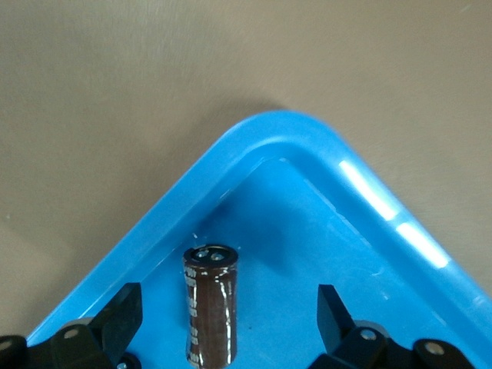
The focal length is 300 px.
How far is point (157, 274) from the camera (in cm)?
17.5
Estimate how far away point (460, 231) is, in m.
0.168
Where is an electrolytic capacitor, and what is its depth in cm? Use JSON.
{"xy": [211, 304], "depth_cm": 14.4}
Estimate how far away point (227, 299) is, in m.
0.147
